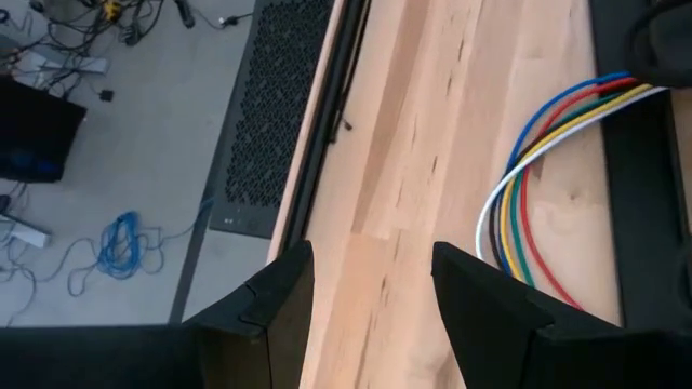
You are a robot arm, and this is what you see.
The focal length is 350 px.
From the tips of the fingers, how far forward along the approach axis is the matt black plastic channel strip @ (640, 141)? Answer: ~20.9 centimetres
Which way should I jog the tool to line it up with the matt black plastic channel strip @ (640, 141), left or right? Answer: right
